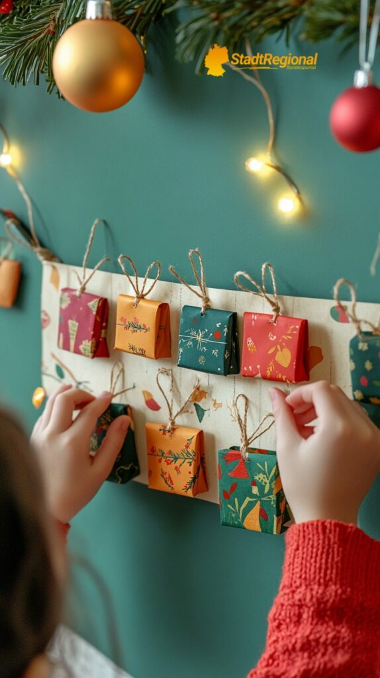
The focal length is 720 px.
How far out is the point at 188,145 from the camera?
73 cm

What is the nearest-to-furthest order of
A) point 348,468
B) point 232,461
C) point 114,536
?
point 348,468 < point 232,461 < point 114,536

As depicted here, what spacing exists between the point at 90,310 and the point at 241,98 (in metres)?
0.29

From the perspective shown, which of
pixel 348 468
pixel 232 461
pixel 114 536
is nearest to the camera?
pixel 348 468

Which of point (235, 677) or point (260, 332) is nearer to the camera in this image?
point (260, 332)

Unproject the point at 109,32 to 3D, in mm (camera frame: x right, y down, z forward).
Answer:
(-66, -252, 586)

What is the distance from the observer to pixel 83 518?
3.11 ft

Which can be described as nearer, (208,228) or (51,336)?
(208,228)

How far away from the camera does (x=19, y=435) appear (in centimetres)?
49

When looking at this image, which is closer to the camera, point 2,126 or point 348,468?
point 348,468

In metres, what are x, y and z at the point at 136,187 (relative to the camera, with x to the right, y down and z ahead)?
(-0.06, -0.17, 0.79)

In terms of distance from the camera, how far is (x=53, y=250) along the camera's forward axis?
2.99 ft

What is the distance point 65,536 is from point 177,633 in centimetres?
19

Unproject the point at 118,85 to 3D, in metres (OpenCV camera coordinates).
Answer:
(-0.06, -0.21, 0.60)

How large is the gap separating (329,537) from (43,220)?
21.7 inches

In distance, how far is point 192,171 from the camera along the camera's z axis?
28.6 inches

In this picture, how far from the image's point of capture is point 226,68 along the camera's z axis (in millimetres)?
673

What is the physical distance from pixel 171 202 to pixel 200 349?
0.16 meters

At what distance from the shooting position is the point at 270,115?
0.65 m

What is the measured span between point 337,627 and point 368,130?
0.37 m

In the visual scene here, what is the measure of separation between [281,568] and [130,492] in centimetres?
23

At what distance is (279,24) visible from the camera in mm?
583

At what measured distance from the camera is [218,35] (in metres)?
0.61
